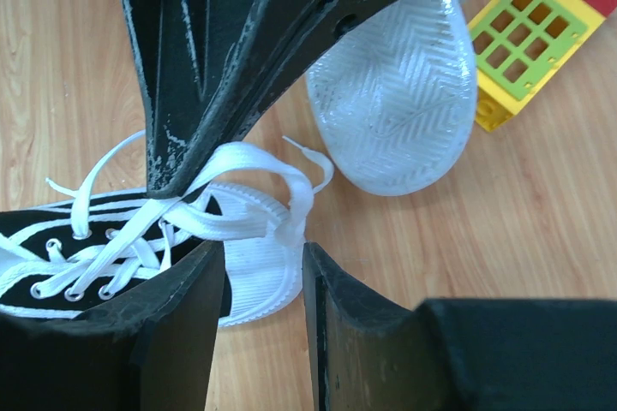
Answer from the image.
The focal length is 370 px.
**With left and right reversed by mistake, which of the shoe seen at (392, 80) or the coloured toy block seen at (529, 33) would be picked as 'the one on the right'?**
the shoe

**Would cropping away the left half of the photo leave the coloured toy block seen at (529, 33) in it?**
yes

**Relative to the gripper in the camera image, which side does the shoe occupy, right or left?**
right

